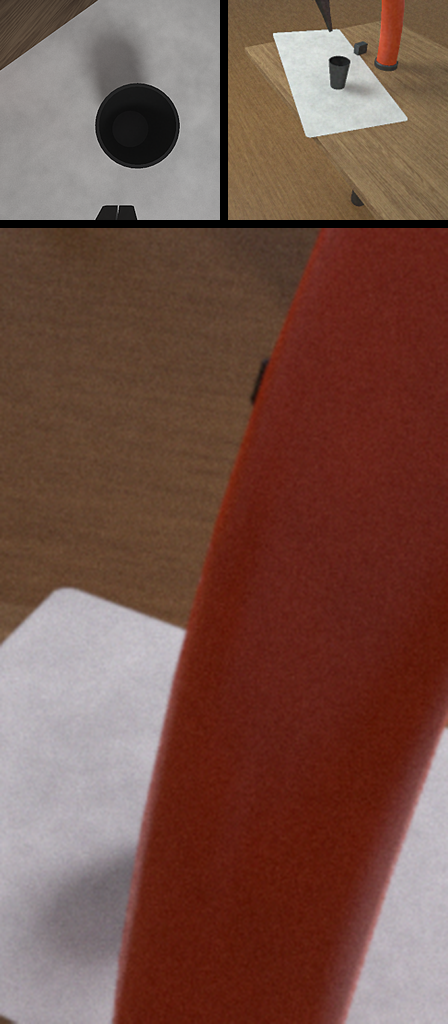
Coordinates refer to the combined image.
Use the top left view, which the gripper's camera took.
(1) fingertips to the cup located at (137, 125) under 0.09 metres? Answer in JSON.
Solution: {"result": false}
